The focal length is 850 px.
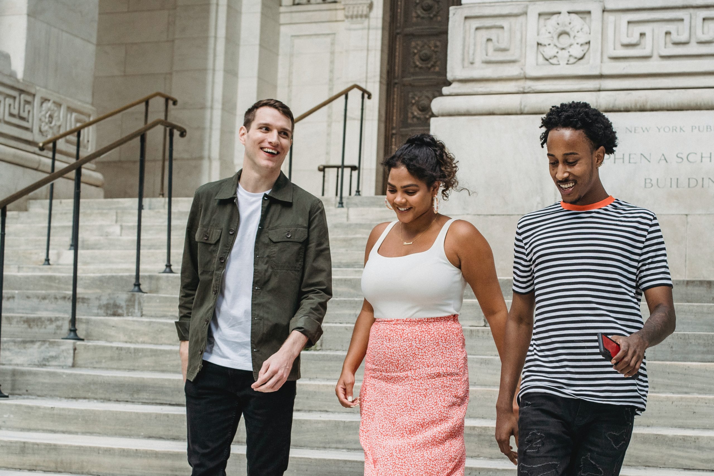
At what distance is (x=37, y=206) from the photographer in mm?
9164

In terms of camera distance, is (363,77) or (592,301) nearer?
(592,301)

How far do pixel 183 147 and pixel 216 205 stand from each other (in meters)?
8.70

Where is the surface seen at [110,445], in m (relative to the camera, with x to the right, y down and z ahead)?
(-1.33, 1.12, 4.57)

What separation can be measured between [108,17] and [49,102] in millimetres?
3094

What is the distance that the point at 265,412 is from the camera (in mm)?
2994

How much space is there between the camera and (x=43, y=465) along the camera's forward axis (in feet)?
15.1

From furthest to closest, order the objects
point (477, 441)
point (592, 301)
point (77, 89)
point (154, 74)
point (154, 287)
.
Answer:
point (154, 74)
point (77, 89)
point (154, 287)
point (477, 441)
point (592, 301)

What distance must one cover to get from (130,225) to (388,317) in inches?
227

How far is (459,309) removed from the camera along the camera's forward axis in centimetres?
296

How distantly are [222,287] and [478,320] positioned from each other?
277 cm

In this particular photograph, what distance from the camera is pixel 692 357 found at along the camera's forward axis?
494 centimetres

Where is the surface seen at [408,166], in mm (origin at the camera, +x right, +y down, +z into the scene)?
(175, -245, 2898)

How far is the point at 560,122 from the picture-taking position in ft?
8.58

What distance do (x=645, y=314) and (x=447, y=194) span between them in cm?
268

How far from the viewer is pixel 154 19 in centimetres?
1203

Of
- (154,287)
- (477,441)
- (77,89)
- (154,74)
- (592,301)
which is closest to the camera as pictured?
(592,301)

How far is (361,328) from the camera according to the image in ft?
10.1

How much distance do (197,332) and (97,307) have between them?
336 cm

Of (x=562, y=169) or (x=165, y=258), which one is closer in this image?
(x=562, y=169)

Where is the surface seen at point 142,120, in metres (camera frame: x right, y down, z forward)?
(-3.03, -1.66, 11.98)

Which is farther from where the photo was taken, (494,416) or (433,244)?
(494,416)

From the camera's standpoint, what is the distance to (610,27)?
6.70m
